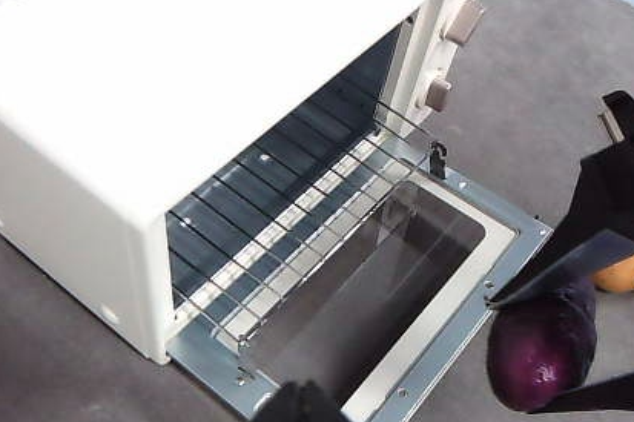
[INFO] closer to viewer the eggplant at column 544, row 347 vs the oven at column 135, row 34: the eggplant
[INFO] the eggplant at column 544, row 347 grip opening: 5.1 cm
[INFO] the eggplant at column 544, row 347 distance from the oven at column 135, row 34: 29.0 cm
